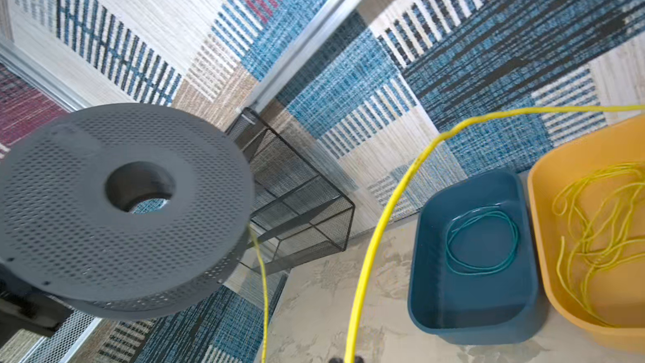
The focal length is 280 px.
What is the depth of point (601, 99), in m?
0.406
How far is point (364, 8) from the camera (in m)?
0.405
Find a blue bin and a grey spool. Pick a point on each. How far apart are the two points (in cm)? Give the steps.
Blue bin: pixel (477, 308), depth ≈ 39.3 cm
Grey spool: pixel (126, 267), depth ≈ 22.0 cm
Difference across the image ≈ 36.8 cm
Depth difference = 39.3 - 22.0 = 17.3 cm
Total distance = √(difference across the image² + depth difference²) = √(36.8² + 17.3²) = 40.7 cm
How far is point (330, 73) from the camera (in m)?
0.486
